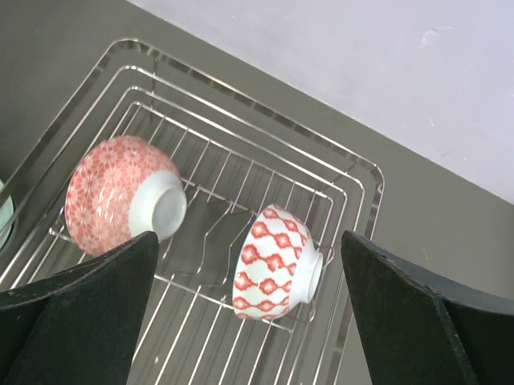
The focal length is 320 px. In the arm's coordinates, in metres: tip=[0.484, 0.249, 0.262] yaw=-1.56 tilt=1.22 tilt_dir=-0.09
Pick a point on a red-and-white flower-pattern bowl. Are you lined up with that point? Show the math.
Red-and-white flower-pattern bowl: at (279, 266)
Where the gripper would land if lowered vertically: (194, 276)
Gap right in the picture ≈ 0.057 m
Gap up in the picture ≈ 0.000 m
Picture right, in the arm's axes = (cos(yaw), sin(yaw)) = (cos(-1.56), sin(-1.56)) = (0.011, -1.000)
Picture up, in the arm's axes = (-sin(yaw), cos(yaw)) = (1.000, 0.011)
Move = gap right · picture right + gap up · picture up = 0.057 · (0.011, -1.000) + 0.000 · (1.000, 0.011) = (0.001, -0.057) m
New position = tip + move = (0.484, 0.249) + (0.001, -0.057) = (0.485, 0.192) m
Length of the move = √(0.001² + (-0.057)²) = 0.057 m
Lined up (within 0.02 m)? 0.057 ≥ 0.02, so no
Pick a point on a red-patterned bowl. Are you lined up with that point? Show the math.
Red-patterned bowl: at (125, 192)
Where the gripper would land if lowered vertically: (194, 276)
Gap right in the picture ≈ -0.071 m
Gap up in the picture ≈ 0.053 m
Picture right, in the arm's axes = (cos(yaw), sin(yaw)) = (cos(-1.56), sin(-1.56)) = (0.011, -1.000)
Picture up, in the arm's axes = (-sin(yaw), cos(yaw)) = (1.000, 0.011)
Move = gap right · picture right + gap up · picture up = -0.071 · (0.011, -1.000) + 0.053 · (1.000, 0.011) = (0.052, 0.072) m
New position = tip + move = (0.484, 0.249) + (0.052, 0.072) = (0.536, 0.321) m
Length of the move = √(0.052² + 0.072²) = 0.089 m
Lined up (within 0.02 m)? 0.089 ≥ 0.02, so no
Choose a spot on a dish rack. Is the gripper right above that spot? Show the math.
Dish rack: at (243, 158)
Where the gripper would land if lowered vertically: (194, 276)
Gap right in the picture ≈ 0.052 m
Gap up in the picture ≈ 0.152 m
Picture right, in the arm's axes = (cos(yaw), sin(yaw)) = (cos(-1.56), sin(-1.56)) = (0.011, -1.000)
Picture up, in the arm's axes = (-sin(yaw), cos(yaw)) = (1.000, 0.011)
Move = gap right · picture right + gap up · picture up = 0.052 · (0.011, -1.000) + 0.152 · (1.000, 0.011) = (0.153, -0.050) m
New position = tip + move = (0.484, 0.249) + (0.153, -0.050) = (0.637, 0.199) m
Length of the move = √(0.153² + (-0.050)²) = 0.161 m
Lined up (within 0.02 m)? 0.161 ≥ 0.02, so no
